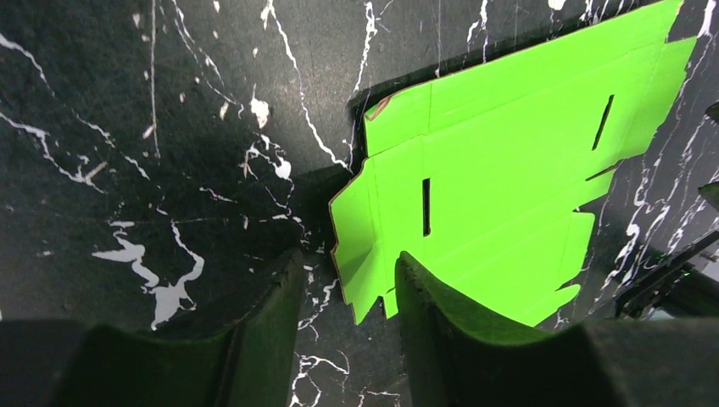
**Question:** What's the 3D distance the surface at (337, 172) to the surface at (268, 284)? (Unit: mm) Digits only.
**Answer:** 56

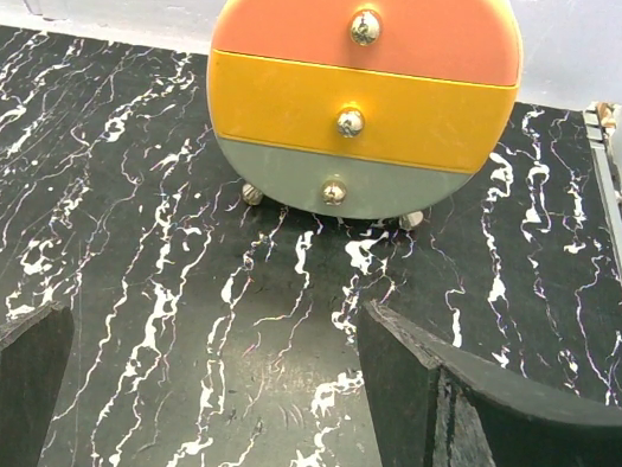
**Question:** What's the 3D distance the surface at (70, 32) to the surface at (379, 343)? (Unit: mm) Digits only.
**Answer:** 745

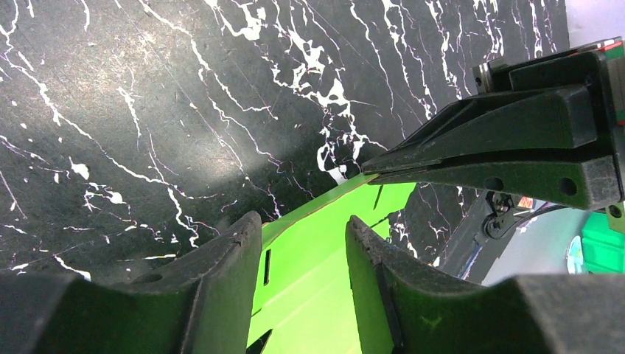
**Question:** What's the 3D distance the surface at (601, 181) to the surface at (63, 101)? (Unit: mm) Digits only.
**Answer:** 242

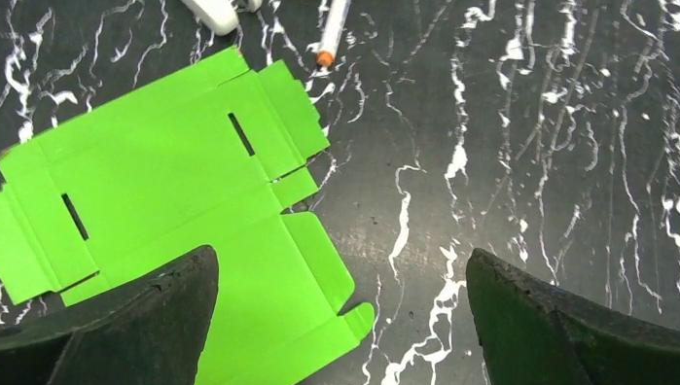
**Question:** What's the 3D distance the surface at (679, 115) to the surface at (195, 4)? (Unit: mm) Digits only.
**Answer:** 392

